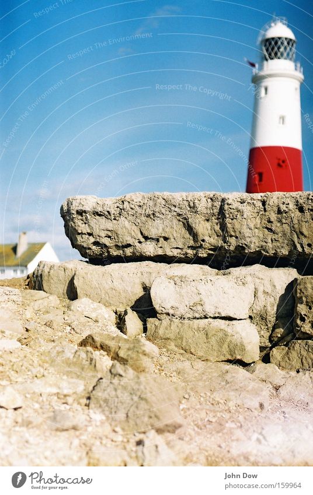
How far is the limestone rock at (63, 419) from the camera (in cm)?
630.9
